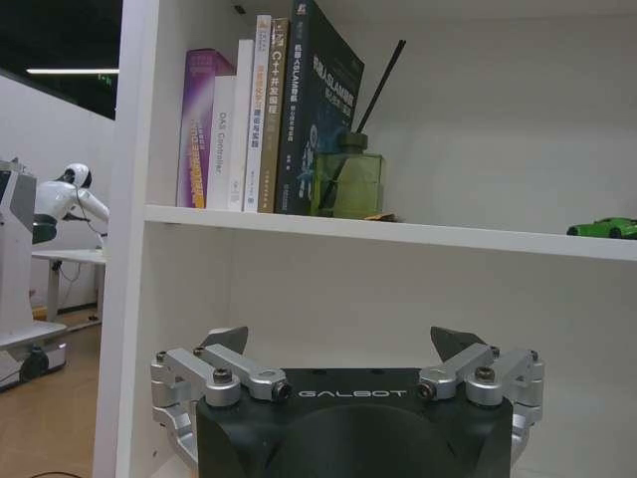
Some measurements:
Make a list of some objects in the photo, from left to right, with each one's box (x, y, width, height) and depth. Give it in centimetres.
white table: [32, 249, 74, 82], 302.5 cm
white shelf: [145, 205, 492, 56], 36.3 cm
purple box: [176, 49, 58, 159], 48.4 cm
white book: [207, 76, 29, 134], 47.8 cm
white book: [228, 40, 26, 171], 46.5 cm
white book: [244, 15, 28, 197], 45.8 cm
brown book: [258, 18, 32, 195], 45.5 cm
dark blue book: [276, 0, 88, 215], 50.3 cm
green glass bottle: [311, 132, 73, 87], 50.0 cm
green toy car: [567, 218, 70, 22], 37.8 cm

